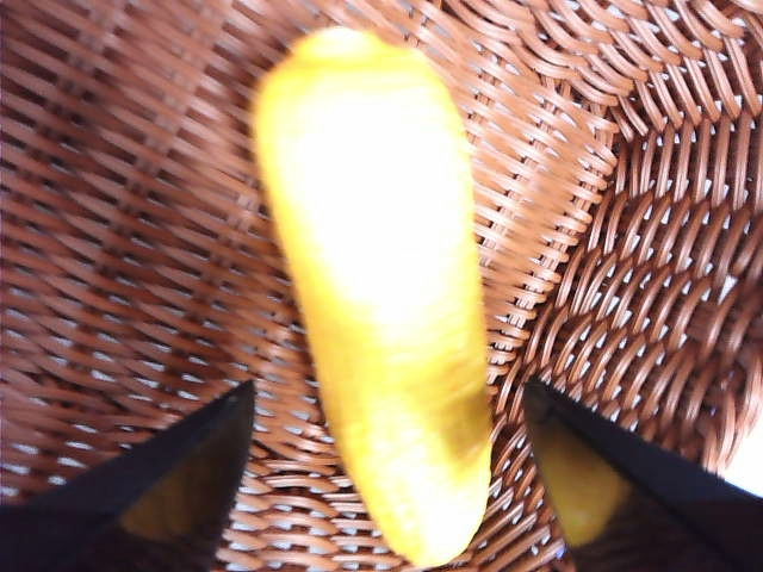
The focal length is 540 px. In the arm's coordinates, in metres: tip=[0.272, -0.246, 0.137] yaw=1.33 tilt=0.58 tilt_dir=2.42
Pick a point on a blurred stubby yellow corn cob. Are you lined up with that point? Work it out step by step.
Blurred stubby yellow corn cob: pixel (383, 297)
Going straight down, the gripper lands at: (381, 394)
Offset right in the image ≈ -0.003 m
Offset up in the image ≈ 0.024 m
Image right, in the arm's axes = (cos(yaw), sin(yaw)) = (cos(1.33), sin(1.33)) = (0.238, 0.971)
Image up, in the arm's axes = (-sin(yaw), cos(yaw)) = (-0.971, 0.238)
Move = offset right × image right + offset up × image up = -0.003 × (0.238, 0.971) + 0.024 × (-0.971, 0.238) = (-0.024, 0.003) m
Target = tip + move = (0.272, -0.246) + (-0.024, 0.003) = (0.248, -0.243) m
Distance to move = √((-0.024)² + 0.003²) = 0.024 m
Lined up (within 0.02 m)? 0.024 ≥ 0.02, so no
